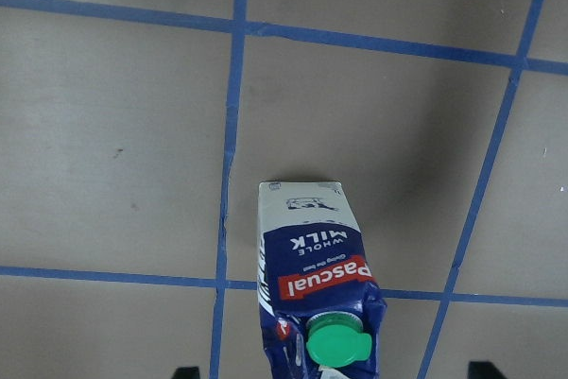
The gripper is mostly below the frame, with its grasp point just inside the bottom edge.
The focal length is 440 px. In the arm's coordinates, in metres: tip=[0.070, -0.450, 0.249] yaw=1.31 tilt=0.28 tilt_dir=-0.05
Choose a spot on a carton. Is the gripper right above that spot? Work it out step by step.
Carton: at (318, 290)
Spot straight below the gripper: (302, 220)
Gap right in the picture ≈ 0.003 m
Gap up in the picture ≈ -0.017 m
Picture right, in the arm's axes = (cos(yaw), sin(yaw)) = (cos(1.31), sin(1.31)) = (0.258, 0.966)
Picture up, in the arm's axes = (-sin(yaw), cos(yaw)) = (-0.966, 0.258)
Move = gap right · picture right + gap up · picture up = 0.003 · (0.258, 0.966) + (-0.017) · (-0.966, 0.258) = (0.017, -0.001) m
New position = tip + move = (0.070, -0.450) + (0.017, -0.001) = (0.087, -0.451) m
Distance to move = √(0.017² + (-0.001)²) = 0.017 m
Lined up (within 0.02 m)? 0.017 < 0.02, so yes
